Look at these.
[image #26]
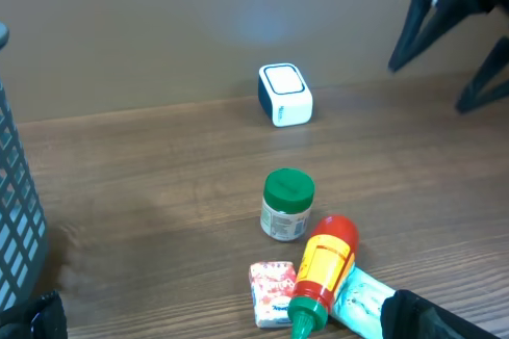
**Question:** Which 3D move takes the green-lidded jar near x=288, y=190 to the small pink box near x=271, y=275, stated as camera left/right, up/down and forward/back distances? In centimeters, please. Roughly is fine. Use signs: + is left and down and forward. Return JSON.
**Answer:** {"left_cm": 3, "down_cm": 10, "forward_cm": -3}

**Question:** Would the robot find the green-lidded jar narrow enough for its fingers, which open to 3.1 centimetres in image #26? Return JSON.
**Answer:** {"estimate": false}

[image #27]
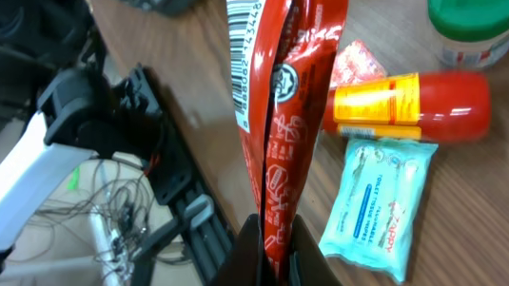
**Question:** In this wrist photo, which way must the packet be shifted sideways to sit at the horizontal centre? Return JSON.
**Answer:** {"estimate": "left"}

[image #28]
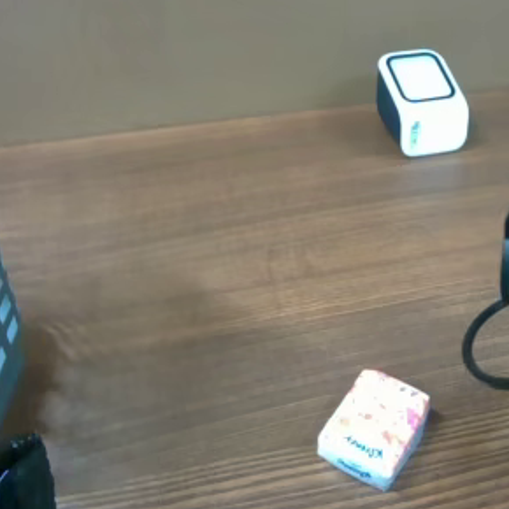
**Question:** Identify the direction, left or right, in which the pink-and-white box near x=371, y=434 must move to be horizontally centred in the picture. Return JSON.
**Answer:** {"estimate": "left"}

